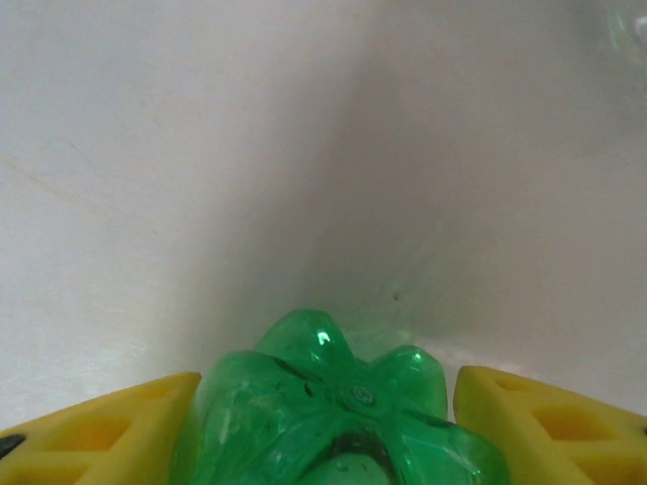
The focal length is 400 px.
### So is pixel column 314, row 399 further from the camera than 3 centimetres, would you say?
yes

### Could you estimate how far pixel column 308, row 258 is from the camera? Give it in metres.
About 0.098 metres from the camera.

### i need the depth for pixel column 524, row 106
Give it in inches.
That's 3.4 inches.

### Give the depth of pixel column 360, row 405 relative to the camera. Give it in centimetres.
Roughly 6.8 centimetres.

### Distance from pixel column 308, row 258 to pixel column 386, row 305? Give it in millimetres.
Somewhere around 23 millimetres.

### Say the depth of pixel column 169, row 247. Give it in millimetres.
Close to 98 millimetres.

